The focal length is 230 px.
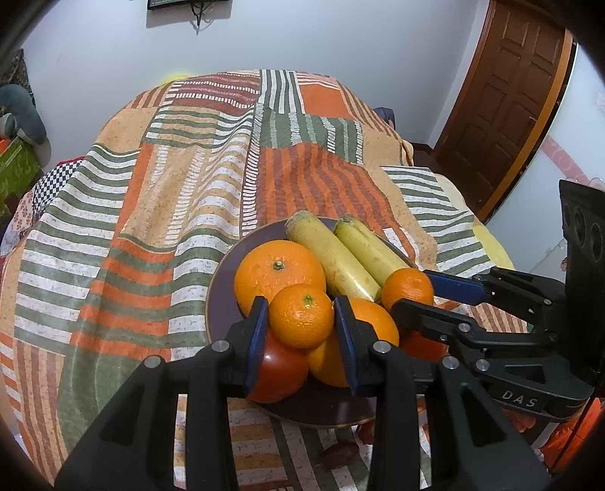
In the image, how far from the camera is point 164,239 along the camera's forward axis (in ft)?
0.696

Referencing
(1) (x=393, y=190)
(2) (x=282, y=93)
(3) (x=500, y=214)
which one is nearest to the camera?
(1) (x=393, y=190)

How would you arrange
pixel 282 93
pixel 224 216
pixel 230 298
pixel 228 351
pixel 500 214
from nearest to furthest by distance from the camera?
pixel 228 351 < pixel 230 298 < pixel 224 216 < pixel 282 93 < pixel 500 214

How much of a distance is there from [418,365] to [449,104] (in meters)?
2.332

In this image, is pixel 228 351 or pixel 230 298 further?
pixel 230 298

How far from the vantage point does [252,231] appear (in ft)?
0.714

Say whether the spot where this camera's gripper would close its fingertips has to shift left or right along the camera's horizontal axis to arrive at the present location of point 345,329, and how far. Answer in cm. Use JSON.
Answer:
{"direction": "right", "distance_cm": 1.7}

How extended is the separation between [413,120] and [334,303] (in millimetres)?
2075

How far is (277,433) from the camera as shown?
118 mm

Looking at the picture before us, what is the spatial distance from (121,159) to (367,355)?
0.377 m

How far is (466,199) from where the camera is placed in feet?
5.369

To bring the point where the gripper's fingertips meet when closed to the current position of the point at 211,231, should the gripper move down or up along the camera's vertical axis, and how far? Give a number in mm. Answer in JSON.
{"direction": "up", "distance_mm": 46}

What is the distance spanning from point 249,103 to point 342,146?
8.35 inches

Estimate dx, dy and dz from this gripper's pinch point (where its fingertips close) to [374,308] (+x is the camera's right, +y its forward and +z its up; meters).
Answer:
(0.044, 0.003, -0.005)

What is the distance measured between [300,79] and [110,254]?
23.75 inches

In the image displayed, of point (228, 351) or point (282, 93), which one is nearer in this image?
point (228, 351)

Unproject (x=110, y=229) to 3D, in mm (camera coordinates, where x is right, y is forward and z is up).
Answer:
(-223, 199, 16)

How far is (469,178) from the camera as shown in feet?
5.148

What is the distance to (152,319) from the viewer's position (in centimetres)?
16.1

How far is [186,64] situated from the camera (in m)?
0.780

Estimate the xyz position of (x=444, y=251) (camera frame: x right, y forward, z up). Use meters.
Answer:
(0.181, 0.259, -0.010)

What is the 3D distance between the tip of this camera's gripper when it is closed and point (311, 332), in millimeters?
29

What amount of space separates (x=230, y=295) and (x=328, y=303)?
3.68 inches

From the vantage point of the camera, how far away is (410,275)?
0.479 feet

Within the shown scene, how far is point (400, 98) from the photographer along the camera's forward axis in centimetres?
140.2

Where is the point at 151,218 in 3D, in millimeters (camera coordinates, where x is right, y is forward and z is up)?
(-162, 208, 26)
